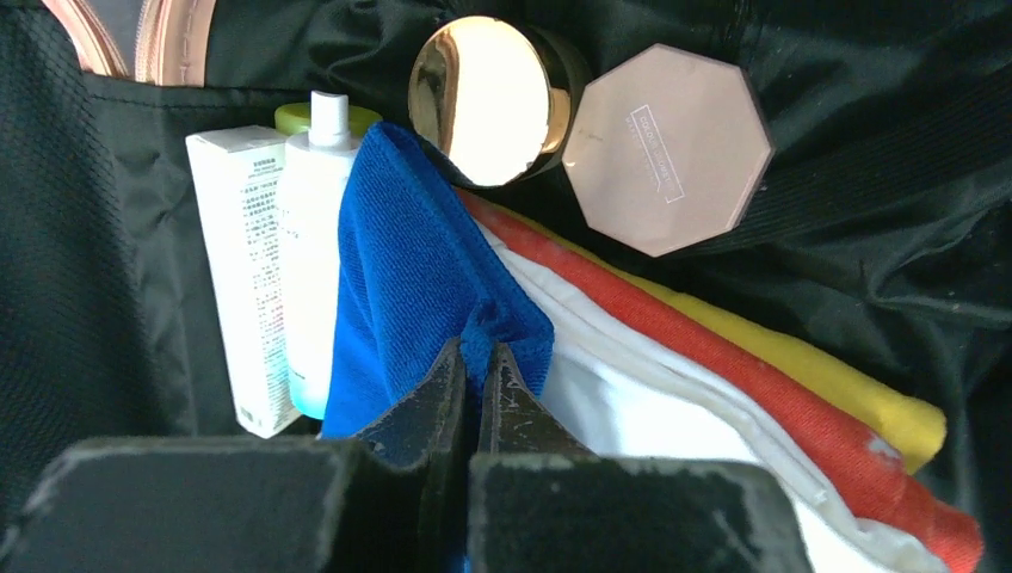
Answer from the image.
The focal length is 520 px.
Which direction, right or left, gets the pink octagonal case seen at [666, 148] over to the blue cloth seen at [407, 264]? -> Left
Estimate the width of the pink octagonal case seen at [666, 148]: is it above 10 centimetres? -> No
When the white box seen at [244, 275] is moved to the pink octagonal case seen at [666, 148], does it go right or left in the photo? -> Right
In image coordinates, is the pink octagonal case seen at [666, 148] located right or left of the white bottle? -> Right
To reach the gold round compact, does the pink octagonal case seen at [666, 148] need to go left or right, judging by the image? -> Left
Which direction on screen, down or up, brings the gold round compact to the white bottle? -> Down
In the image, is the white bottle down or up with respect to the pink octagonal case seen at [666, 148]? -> Down
